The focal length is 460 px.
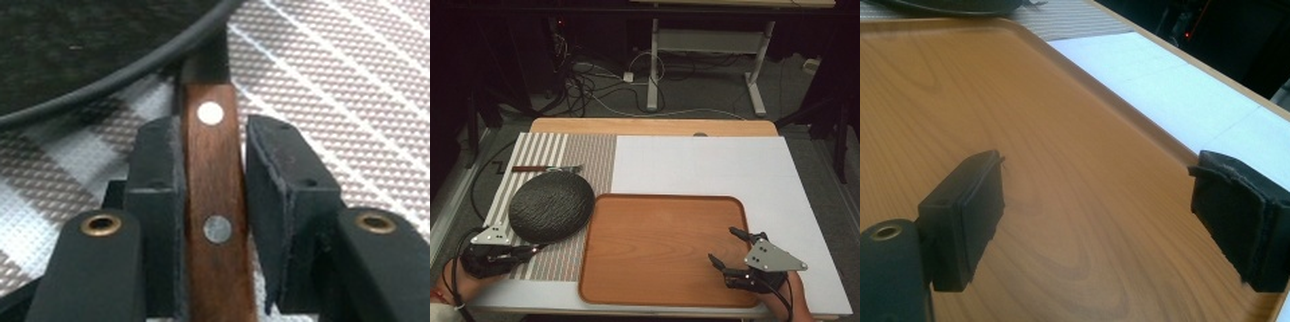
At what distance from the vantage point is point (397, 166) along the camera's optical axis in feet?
0.39

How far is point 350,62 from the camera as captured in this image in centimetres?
12.9

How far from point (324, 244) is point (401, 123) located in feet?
0.19

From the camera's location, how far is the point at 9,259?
0.10m

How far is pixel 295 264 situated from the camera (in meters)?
0.08

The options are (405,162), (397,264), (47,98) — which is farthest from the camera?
(405,162)

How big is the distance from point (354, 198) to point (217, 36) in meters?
0.05

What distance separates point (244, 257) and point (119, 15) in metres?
0.06

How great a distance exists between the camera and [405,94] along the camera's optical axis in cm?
12.7

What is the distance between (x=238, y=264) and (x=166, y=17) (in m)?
0.06

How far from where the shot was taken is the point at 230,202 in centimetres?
9.5

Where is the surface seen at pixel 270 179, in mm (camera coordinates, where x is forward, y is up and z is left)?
(85, -3, -10)

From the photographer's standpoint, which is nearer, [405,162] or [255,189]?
[255,189]

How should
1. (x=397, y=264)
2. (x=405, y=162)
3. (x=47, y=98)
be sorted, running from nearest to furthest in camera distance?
(x=397, y=264) < (x=47, y=98) < (x=405, y=162)

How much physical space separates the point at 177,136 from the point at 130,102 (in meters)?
0.02

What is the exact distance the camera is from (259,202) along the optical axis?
0.300 feet

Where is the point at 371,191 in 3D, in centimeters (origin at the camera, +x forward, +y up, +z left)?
(11.6, -0.8, -3.9)

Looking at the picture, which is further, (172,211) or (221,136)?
(221,136)

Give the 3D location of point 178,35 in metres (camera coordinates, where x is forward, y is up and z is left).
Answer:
(0.098, 0.026, 0.008)

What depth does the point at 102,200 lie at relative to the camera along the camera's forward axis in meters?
0.10

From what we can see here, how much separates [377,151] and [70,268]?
8.6 cm

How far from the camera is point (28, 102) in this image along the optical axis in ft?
0.29

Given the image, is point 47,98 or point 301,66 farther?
point 301,66
